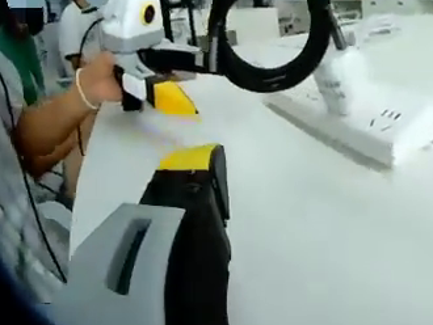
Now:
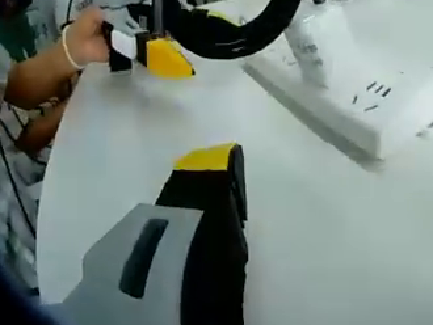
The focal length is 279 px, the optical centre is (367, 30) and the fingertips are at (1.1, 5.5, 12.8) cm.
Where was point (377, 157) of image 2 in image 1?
[389, 168]
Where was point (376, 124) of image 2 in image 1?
[389, 140]
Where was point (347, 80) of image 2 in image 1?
[364, 109]
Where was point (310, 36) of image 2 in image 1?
[334, 74]
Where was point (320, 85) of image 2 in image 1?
[342, 114]
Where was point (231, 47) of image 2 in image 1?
[270, 83]
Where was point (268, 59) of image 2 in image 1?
[290, 97]
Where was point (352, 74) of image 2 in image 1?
[368, 104]
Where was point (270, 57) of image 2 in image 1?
[293, 94]
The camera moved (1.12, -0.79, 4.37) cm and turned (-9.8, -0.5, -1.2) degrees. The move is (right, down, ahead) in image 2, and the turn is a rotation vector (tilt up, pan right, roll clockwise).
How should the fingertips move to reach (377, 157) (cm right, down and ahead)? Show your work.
Same point in image 1: (389, 168)
Lens distortion: too large to triangulate
Depth ≈ 14.4 cm
Right of the camera ≈ 0.5 cm
Down from the camera ≈ 7.1 cm
Offset = (right, down, depth) − fingertips = (0.5, 7.1, 14.4) − (1.1, 5.5, 12.8) = (-0.6, 1.6, 1.6) cm
Would closing now pinch that exact spot? no
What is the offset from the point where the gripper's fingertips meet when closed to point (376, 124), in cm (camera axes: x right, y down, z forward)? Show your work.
Same point in image 1: (389, 140)
Lens distortion: too large to triangulate
Depth ≈ 14.5 cm
Right of the camera ≈ 0.5 cm
Down from the camera ≈ 5.1 cm
Offset = (right, down, depth) − fingertips = (0.5, 5.1, 14.5) − (1.1, 5.5, 12.8) = (-0.6, -0.4, 1.7) cm
Would closing now pinch that exact spot? no
